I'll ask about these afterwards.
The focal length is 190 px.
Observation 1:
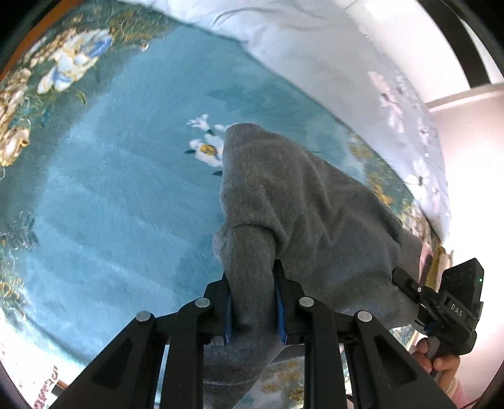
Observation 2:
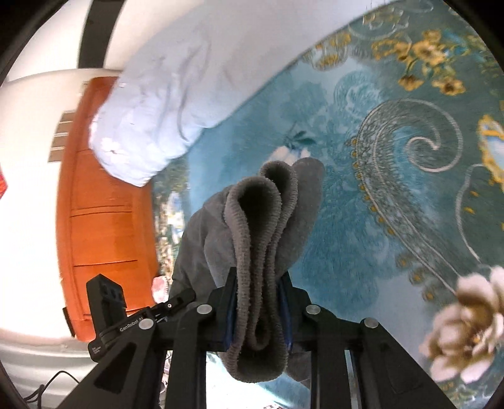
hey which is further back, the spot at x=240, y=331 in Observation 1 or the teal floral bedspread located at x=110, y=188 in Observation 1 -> The teal floral bedspread located at x=110, y=188 in Observation 1
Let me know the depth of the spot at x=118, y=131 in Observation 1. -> 21.2 centimetres
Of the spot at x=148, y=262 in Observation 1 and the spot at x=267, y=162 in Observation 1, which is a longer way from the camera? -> The spot at x=148, y=262 in Observation 1
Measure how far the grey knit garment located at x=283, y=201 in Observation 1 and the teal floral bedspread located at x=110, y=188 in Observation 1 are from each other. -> 22.7 centimetres
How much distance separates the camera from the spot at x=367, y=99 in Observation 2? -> 17.0 centimetres
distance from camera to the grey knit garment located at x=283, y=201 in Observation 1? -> 13.3 centimetres
